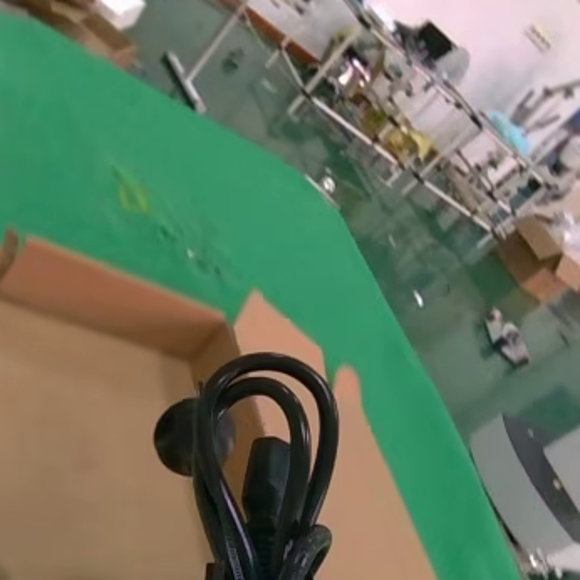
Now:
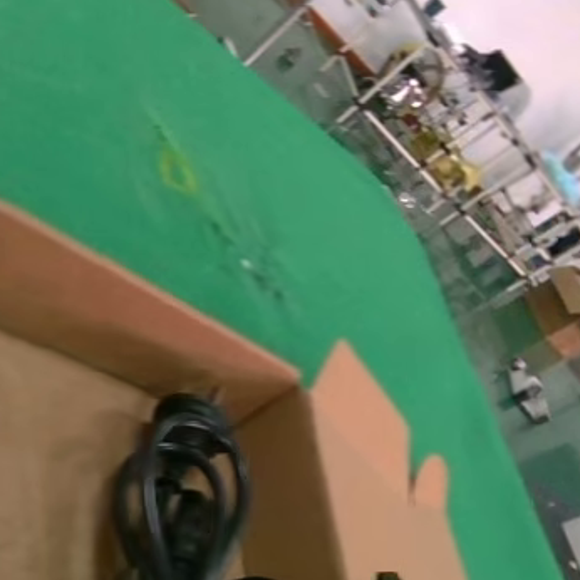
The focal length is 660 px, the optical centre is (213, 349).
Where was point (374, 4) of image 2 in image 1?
[300, 2]
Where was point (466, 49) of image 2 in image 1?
[397, 26]
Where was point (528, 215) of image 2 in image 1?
[487, 171]
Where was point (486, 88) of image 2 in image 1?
[423, 59]
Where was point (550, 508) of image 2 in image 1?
[530, 437]
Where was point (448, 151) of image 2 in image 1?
[397, 124]
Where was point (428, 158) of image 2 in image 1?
[380, 133]
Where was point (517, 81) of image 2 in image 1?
[452, 47]
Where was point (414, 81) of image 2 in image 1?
[357, 61]
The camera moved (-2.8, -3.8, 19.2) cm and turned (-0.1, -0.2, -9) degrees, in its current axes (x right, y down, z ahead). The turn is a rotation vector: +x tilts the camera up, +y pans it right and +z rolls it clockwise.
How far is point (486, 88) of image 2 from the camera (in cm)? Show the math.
Same point in image 1: (423, 59)
Lens distortion: small
Without the rotation = (423, 59) rotated by (0.1, 0.2, 9) degrees = (469, 94)
Parallax in x = 469 - 486 = -17 px
Pixels from centre = 469 - 213 = 256 px
Depth = (focal length × move right - pixels from centre × move ahead) / parallax = (660 × (-2.8) - 256 × 19.2) / (-17) = (-1848 - 4915.2) / (-17) = -6763.2 / (-17) = 397.8 cm
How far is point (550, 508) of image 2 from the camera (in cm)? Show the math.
Same point in image 1: (530, 437)
Lens distortion: small
Without the rotation = (530, 437) rotated by (0.1, 0.2, 9) degrees = (515, 485)
Parallax in x = 515 - 550 = -35 px
Pixels from centre = 515 - 213 = 302 px
Depth = (focal length × move right - pixels from centre × move ahead) / parallax = (660 × (-2.8) - 302 × 19.2) / (-35) = (-1848 - 5798.4) / (-35) = -7646.4 / (-35) = 218.5 cm
